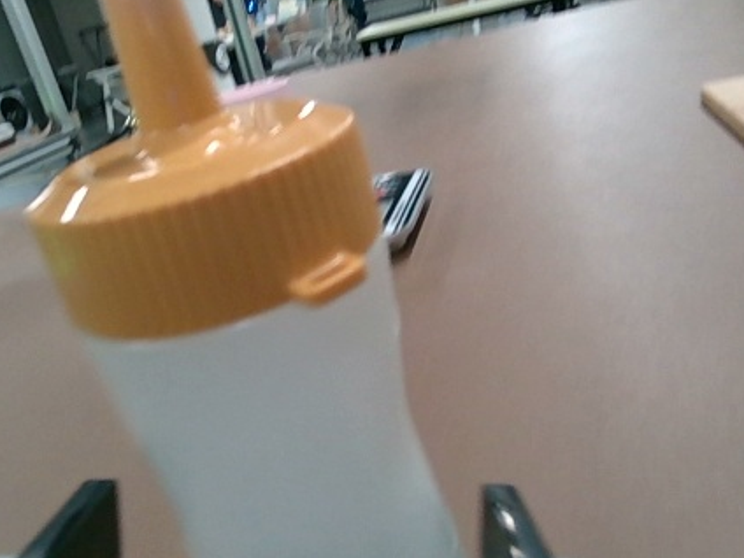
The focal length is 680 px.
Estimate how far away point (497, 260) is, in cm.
42.0
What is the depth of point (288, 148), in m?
0.089
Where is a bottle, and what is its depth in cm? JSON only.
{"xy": [214, 251], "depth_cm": 8.5}
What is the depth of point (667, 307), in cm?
32.5
